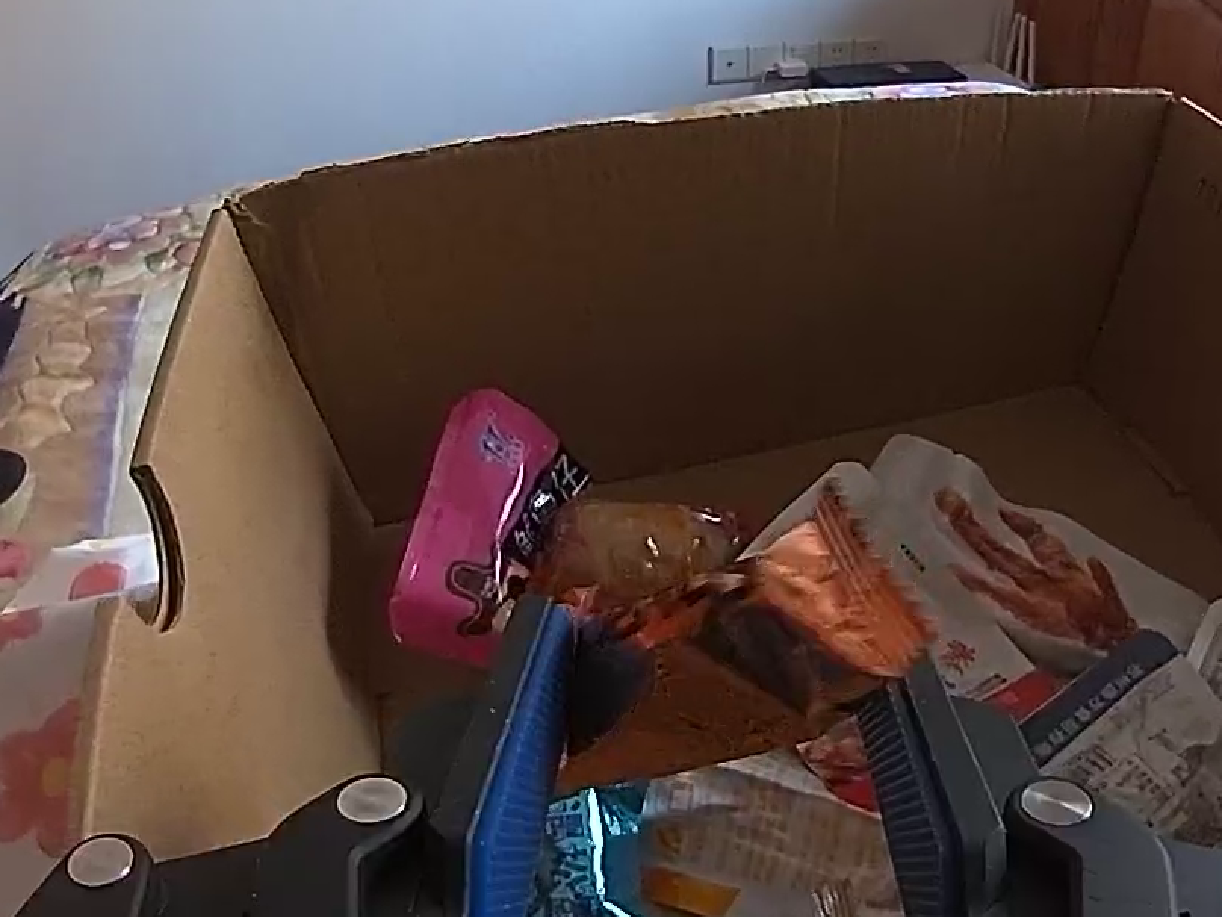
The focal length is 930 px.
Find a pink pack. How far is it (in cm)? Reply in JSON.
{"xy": [478, 530], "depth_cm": 21.6}
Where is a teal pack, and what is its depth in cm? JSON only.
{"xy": [593, 887], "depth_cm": 16.0}
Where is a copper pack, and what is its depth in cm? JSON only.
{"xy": [797, 621], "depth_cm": 10.2}
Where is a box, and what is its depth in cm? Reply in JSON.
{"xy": [658, 280], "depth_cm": 24.7}
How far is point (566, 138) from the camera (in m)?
0.219
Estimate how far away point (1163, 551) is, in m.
0.260
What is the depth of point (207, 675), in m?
0.129
